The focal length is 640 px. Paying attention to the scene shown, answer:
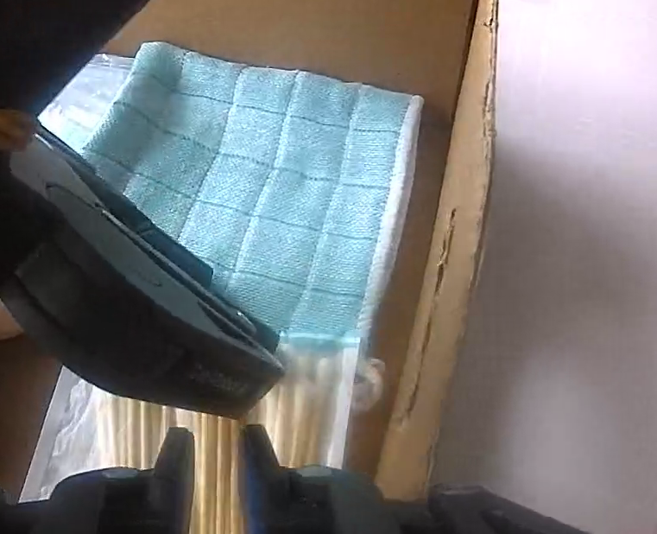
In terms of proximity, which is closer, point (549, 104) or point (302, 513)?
point (302, 513)

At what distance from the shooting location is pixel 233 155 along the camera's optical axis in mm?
309

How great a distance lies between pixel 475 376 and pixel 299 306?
8.5cm

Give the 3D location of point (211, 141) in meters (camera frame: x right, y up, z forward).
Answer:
(-0.057, 0.063, 0.313)

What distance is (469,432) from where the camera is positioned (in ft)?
0.88

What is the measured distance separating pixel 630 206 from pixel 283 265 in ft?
0.65

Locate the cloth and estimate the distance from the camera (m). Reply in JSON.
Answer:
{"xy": [274, 179], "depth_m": 0.302}

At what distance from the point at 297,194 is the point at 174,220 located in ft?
0.19

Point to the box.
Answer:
(464, 194)

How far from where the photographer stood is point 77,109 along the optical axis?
31.5 centimetres

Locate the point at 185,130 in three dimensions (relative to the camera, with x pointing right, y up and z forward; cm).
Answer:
(-7.1, 6.9, 31.5)

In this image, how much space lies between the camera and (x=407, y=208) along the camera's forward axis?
0.30m

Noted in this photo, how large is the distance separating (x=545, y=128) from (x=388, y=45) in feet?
0.38

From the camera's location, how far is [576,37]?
40.2 cm

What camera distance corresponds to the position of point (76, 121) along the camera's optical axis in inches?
12.17

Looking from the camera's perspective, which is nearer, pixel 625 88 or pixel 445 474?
pixel 445 474

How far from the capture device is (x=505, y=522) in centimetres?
7.9

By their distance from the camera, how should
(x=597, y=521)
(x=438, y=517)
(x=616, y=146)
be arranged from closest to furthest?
(x=438, y=517)
(x=597, y=521)
(x=616, y=146)

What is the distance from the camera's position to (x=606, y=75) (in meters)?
0.38

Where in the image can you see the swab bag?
(217,498)
